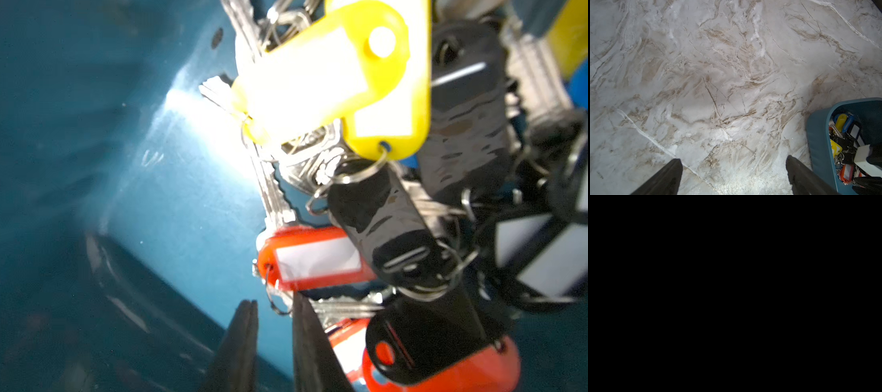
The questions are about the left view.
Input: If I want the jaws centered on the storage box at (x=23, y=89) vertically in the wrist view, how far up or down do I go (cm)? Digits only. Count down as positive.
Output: -7.6
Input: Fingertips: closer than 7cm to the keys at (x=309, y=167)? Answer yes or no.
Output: yes
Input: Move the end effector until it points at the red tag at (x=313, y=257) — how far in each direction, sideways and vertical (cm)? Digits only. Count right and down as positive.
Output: (+1.3, -1.4)
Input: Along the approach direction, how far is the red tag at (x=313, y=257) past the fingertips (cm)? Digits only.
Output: 1.1
